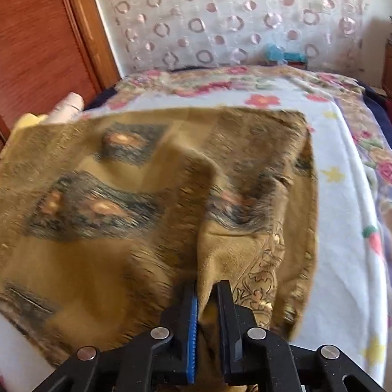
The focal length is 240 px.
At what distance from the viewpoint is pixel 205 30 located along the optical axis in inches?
63.33

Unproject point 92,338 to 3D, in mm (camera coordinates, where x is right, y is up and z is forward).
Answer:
(-65, -83, 116)

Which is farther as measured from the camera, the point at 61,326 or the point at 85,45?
the point at 85,45

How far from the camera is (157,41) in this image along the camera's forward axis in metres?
1.78

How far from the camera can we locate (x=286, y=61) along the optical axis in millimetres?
1463

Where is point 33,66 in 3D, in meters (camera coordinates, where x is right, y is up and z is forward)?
(-0.784, 0.660, 0.834)

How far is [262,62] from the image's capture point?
168.9 centimetres

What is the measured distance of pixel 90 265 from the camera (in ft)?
0.48

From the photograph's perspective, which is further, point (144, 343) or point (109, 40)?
point (109, 40)

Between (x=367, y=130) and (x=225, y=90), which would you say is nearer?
(x=367, y=130)

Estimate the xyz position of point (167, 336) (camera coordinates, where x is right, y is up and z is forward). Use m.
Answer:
(-0.010, -0.045, 0.067)

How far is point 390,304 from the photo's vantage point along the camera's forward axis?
320mm

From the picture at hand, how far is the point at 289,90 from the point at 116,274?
1119 millimetres

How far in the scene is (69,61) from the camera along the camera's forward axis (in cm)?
103.8

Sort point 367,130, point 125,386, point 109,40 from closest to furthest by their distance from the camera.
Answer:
point 125,386 → point 367,130 → point 109,40

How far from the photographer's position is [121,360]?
0.06 meters

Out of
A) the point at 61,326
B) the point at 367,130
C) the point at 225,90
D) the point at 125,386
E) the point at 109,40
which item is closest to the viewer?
the point at 125,386

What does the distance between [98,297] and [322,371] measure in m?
0.13

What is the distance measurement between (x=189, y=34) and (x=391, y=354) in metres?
2.21

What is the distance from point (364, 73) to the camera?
1354 millimetres

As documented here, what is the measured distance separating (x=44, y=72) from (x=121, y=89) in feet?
1.58

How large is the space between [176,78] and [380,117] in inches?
43.53
